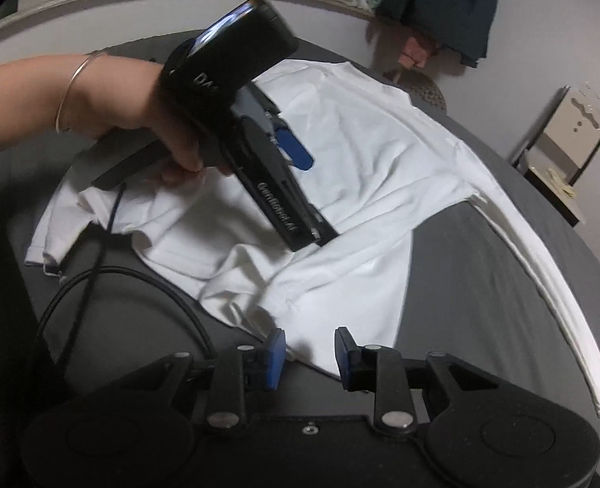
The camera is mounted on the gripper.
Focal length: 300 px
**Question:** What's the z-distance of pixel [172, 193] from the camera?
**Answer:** 212 mm.

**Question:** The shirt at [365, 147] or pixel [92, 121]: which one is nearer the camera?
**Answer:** Pixel [92, 121].

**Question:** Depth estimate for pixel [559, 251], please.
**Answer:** 409 mm.

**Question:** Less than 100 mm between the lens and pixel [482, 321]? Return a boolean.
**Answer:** False

